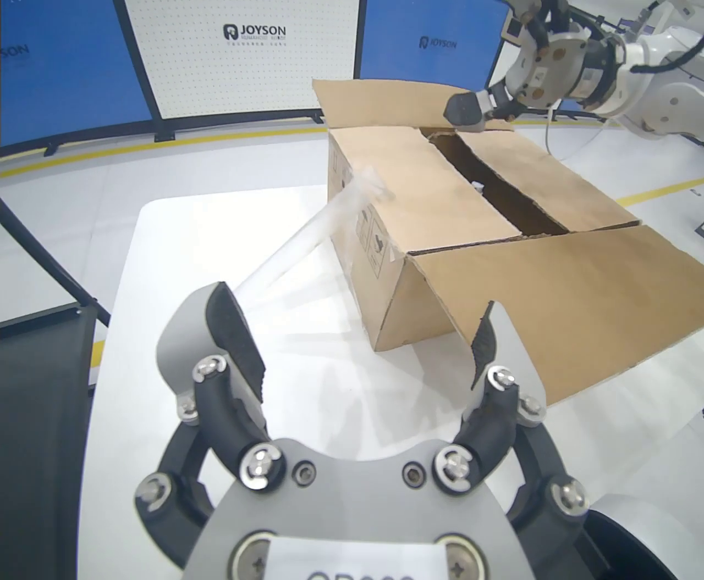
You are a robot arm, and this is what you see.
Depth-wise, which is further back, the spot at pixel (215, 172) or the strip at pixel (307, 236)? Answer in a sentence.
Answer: Between the strip at pixel (307, 236) and the spot at pixel (215, 172), the one that lies farther from the camera is the spot at pixel (215, 172).
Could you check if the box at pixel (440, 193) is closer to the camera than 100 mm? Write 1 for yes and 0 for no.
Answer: 0
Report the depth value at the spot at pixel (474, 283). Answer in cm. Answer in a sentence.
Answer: The z-distance from the camera to the spot at pixel (474, 283) is 18.1 cm.
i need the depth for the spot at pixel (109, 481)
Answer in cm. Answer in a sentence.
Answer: The estimated depth of the spot at pixel (109, 481) from the camera is 21.2 cm.
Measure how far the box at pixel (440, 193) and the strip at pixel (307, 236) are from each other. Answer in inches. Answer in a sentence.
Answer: The 3D distance between the box at pixel (440, 193) and the strip at pixel (307, 236) comes to 5.3 in.
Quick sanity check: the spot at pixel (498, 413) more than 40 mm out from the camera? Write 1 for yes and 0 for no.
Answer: 1
